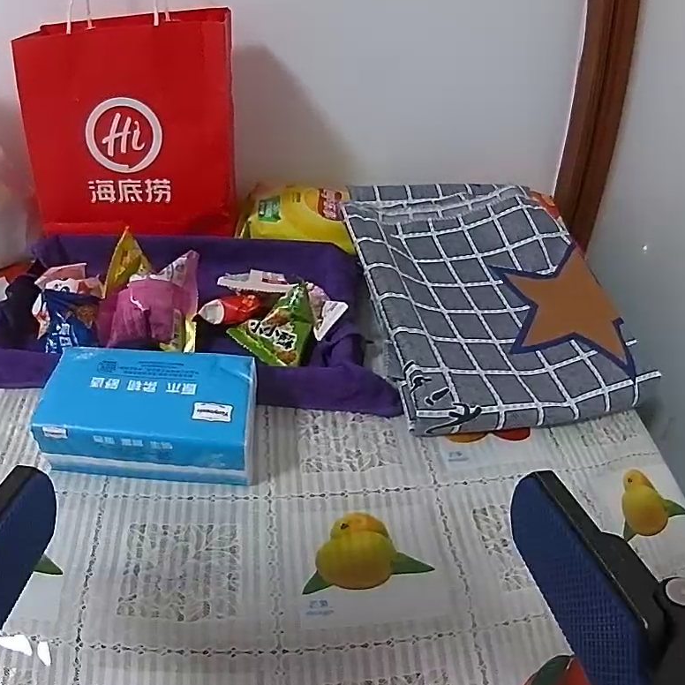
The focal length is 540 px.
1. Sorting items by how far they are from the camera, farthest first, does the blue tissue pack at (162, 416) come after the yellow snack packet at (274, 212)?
Yes.
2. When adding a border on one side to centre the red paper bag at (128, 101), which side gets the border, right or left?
Left.
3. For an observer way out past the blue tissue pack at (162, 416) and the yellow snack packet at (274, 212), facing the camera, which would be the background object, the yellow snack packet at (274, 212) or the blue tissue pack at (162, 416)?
The blue tissue pack.
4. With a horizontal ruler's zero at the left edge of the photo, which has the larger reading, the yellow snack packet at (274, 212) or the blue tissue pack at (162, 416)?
The yellow snack packet.
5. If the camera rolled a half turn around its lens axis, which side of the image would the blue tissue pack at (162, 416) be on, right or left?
Right.
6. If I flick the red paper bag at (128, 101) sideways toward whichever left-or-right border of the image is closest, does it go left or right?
Left.
